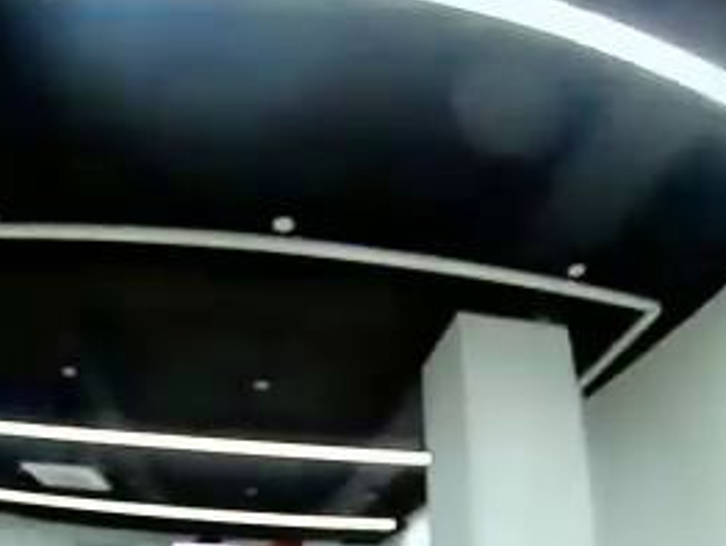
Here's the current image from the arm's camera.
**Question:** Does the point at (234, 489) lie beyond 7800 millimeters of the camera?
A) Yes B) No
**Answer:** B)

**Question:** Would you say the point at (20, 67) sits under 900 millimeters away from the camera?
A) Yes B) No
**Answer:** B)

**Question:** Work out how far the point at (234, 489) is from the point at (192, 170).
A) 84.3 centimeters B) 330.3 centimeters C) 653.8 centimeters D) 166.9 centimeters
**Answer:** B)

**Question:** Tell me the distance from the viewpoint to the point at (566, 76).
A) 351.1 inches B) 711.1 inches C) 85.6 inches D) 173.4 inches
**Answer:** C)

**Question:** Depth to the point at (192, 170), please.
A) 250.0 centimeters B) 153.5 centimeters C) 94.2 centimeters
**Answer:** A)

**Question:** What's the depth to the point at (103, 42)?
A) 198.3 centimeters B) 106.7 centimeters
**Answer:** A)

